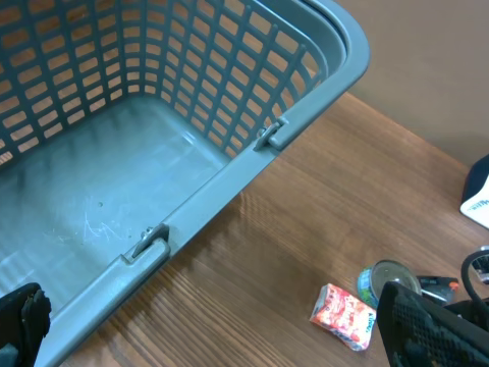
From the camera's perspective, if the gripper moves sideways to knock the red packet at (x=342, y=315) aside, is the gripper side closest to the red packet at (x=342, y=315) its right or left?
right
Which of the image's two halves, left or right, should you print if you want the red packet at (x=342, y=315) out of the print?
left
